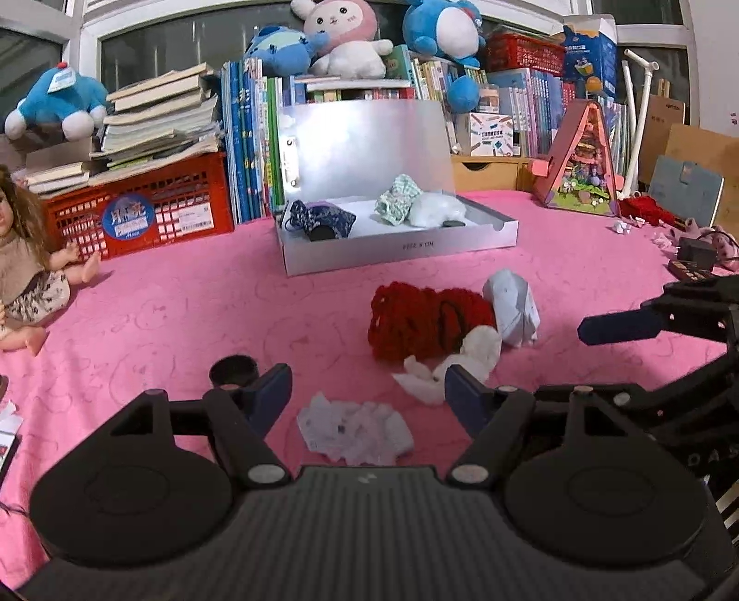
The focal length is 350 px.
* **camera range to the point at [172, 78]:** 40.8 cm
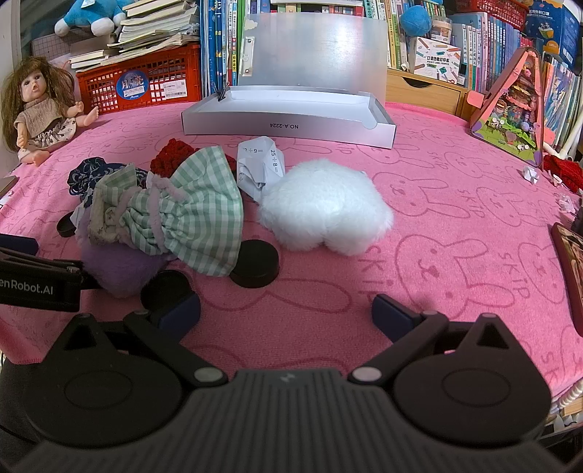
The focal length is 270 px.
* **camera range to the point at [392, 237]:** 20.6 cm
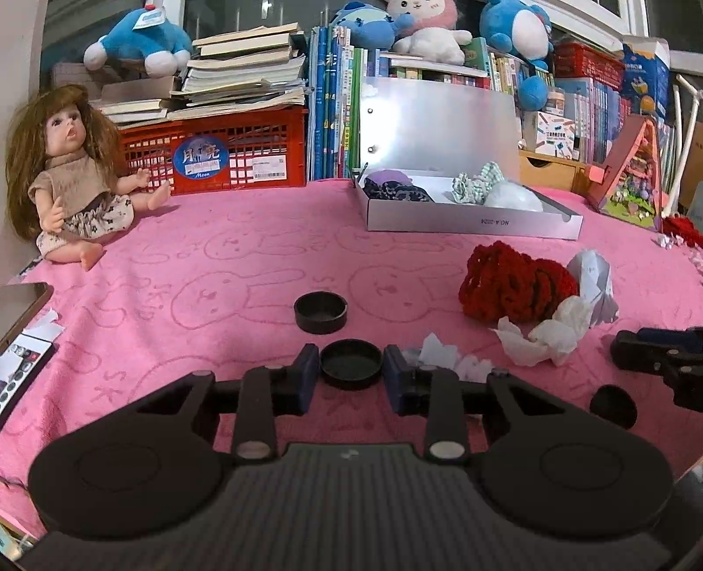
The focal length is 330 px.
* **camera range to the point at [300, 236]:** 34.1 cm
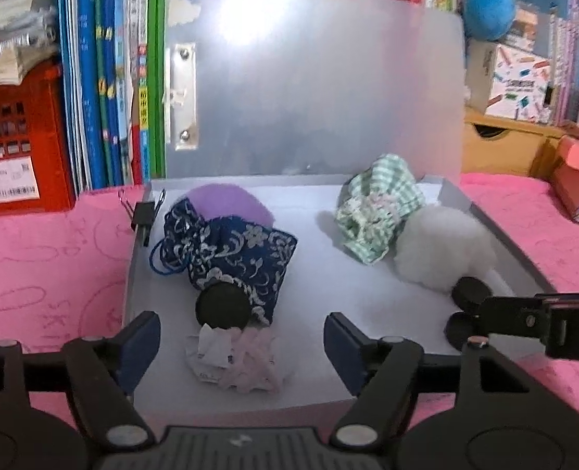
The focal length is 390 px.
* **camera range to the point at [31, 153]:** 29.4 cm
